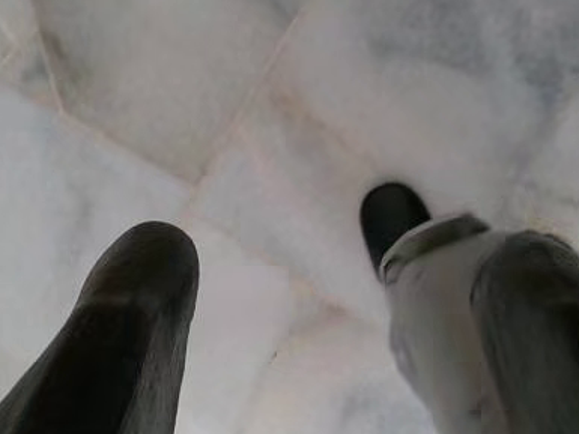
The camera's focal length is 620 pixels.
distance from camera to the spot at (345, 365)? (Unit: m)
Maybe 0.636 meters.
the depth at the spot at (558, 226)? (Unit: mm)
602 millimeters.
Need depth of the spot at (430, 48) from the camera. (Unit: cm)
The spot at (430, 48) sits about 60.0 centimeters away.
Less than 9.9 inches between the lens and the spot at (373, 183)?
No
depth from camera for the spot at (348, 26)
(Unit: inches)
Roughly 23.9 inches.
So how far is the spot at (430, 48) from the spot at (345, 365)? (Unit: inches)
About 13.1 inches.
